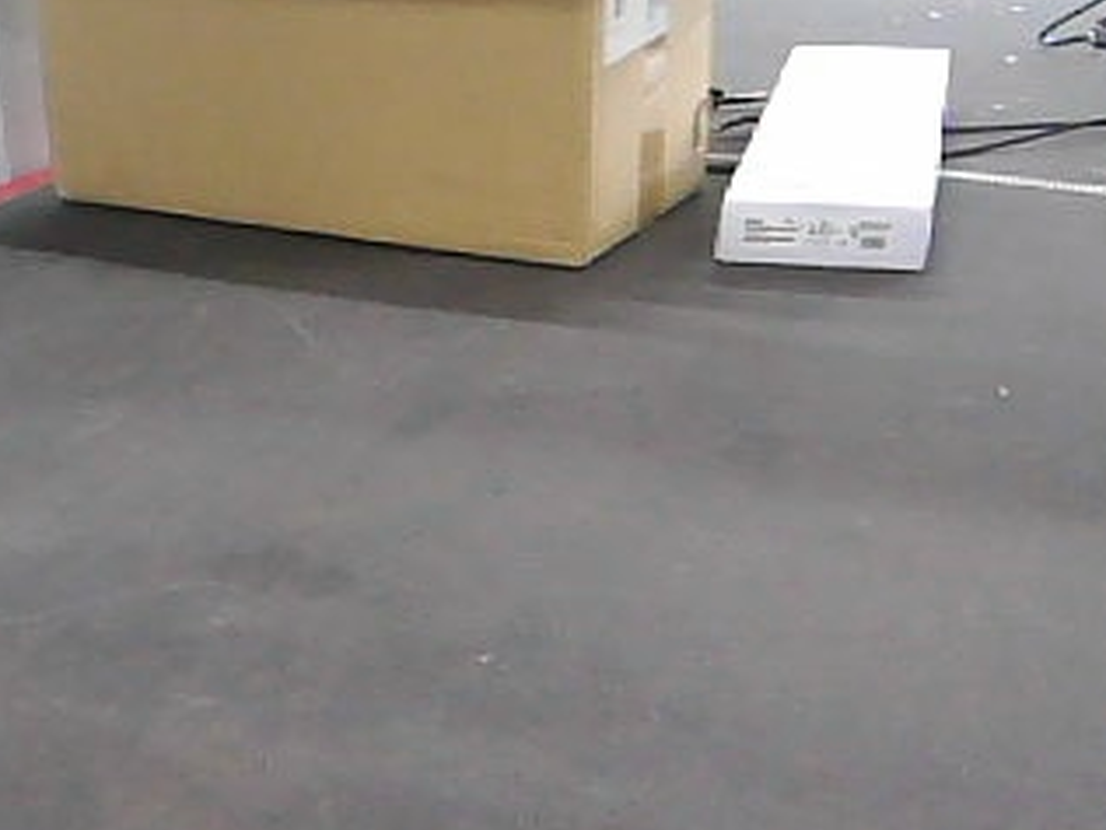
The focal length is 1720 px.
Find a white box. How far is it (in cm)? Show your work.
Location: (838, 173)
Opposite edges: (745, 150), (941, 162)
Apparent size = √((941 − 745)² + (162 − 150)²) = 196 px
True size ≈ 13.9 cm
Distance = focal length × true size / apparent size = 1720 × 13.9 / 196 = 122.0 cm
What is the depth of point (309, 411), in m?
0.967
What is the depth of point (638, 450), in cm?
90.6
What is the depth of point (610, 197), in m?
1.208
